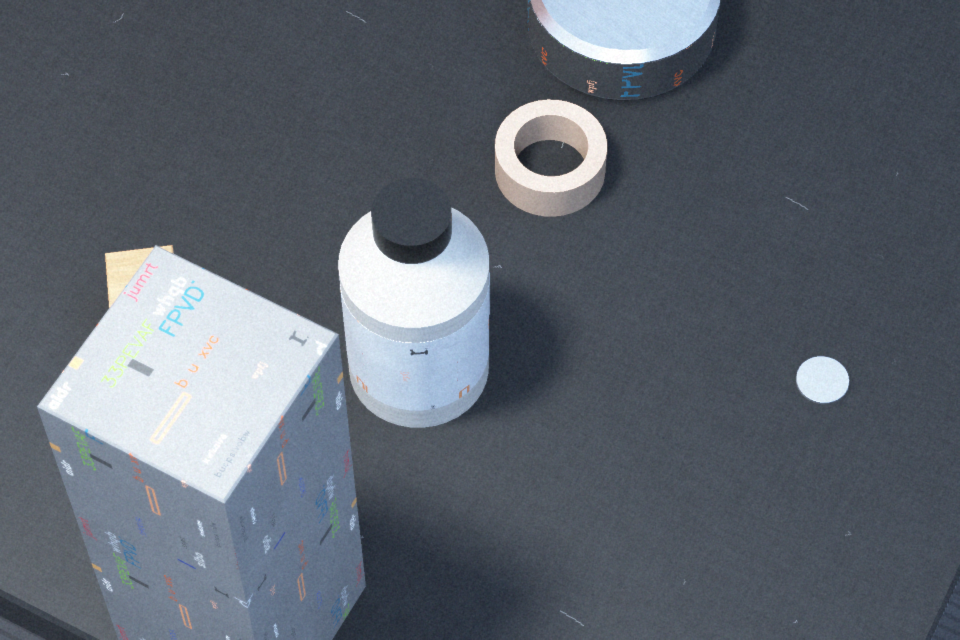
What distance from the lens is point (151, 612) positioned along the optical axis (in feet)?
2.788

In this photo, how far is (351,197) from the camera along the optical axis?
1014 mm

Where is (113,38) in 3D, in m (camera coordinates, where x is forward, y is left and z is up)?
(1.058, 0.165, 0.127)

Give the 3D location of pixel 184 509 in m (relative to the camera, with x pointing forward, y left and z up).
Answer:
(0.743, 0.094, -0.060)

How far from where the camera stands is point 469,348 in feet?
3.017

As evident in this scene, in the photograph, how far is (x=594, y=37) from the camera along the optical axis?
1.014 meters

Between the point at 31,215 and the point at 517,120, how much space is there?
0.213 metres

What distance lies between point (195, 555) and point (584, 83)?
1.132 ft

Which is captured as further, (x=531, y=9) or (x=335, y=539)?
(x=531, y=9)

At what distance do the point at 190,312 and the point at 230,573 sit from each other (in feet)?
0.289

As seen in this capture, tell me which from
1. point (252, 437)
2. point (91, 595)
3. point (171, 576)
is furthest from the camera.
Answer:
point (91, 595)

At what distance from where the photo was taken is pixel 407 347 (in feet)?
2.954

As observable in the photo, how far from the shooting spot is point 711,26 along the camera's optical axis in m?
1.026

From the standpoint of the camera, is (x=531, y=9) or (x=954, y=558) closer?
(x=954, y=558)

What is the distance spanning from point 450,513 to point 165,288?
0.722 ft

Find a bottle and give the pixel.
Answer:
(415, 306)

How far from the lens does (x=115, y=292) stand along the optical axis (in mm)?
958

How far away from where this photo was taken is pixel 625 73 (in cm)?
101.8
